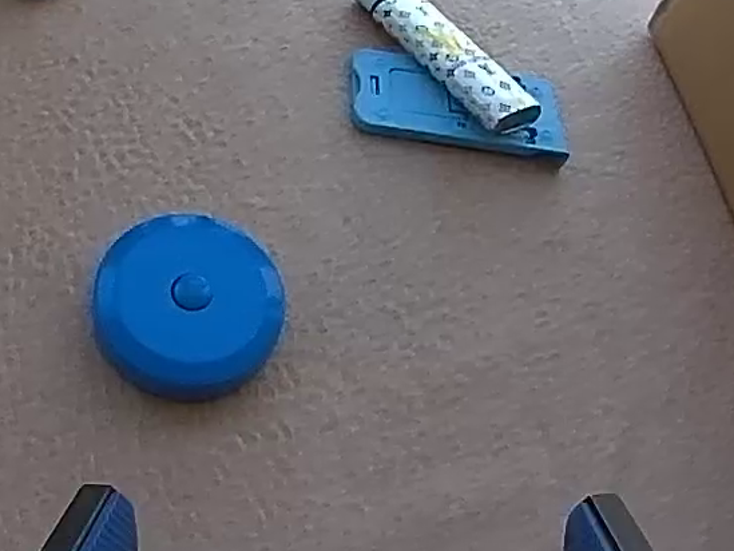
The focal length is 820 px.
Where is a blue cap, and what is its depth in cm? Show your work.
Pixel: (186, 296)
Endpoints: (92, 307), (285, 307)
Apparent size = 285 − 92 = 193 px
Actual size ≈ 4.9 cm
Depth = focal length × actual size ÷ apparent size = 820 × 4.9 ÷ 193 = 20.8 cm
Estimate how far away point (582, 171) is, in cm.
28.8
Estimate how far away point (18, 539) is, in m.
0.18
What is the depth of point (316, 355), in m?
0.22
